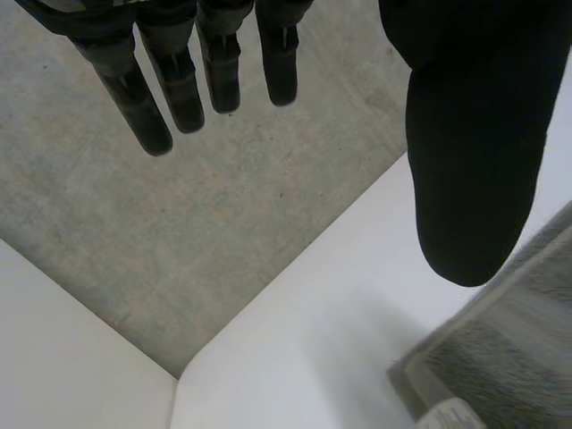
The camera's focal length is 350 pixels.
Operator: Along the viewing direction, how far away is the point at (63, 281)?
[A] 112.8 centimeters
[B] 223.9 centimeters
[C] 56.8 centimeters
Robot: C
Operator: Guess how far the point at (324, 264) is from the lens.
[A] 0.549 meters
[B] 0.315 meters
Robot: A
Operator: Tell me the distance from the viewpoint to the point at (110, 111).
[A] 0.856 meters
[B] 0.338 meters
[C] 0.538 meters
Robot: C
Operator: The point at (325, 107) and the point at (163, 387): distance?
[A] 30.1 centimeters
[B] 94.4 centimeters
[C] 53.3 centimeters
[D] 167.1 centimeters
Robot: C
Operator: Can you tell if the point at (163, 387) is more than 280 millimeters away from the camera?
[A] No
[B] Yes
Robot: B
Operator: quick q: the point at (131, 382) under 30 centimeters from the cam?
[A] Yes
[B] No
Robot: B
